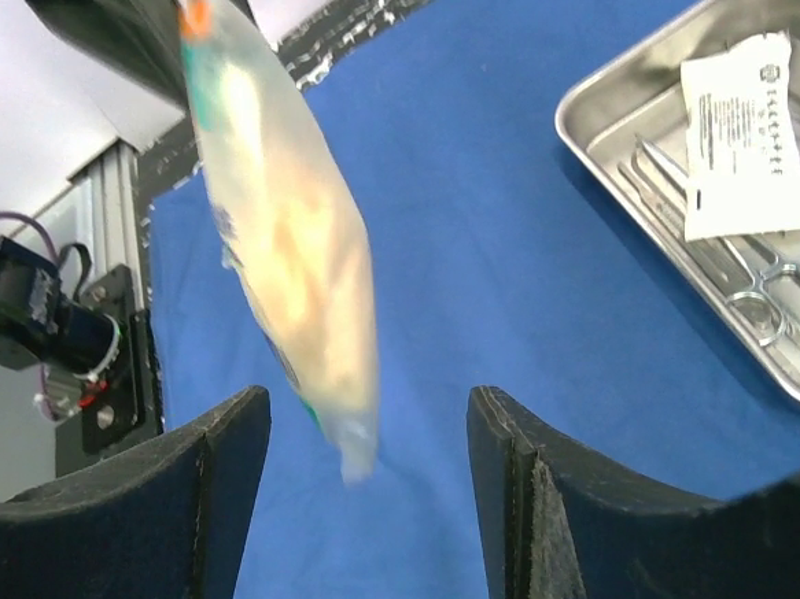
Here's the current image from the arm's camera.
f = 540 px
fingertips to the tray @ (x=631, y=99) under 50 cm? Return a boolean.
true
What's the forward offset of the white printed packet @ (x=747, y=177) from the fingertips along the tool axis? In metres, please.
~0.168 m
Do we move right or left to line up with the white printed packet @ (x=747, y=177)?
right
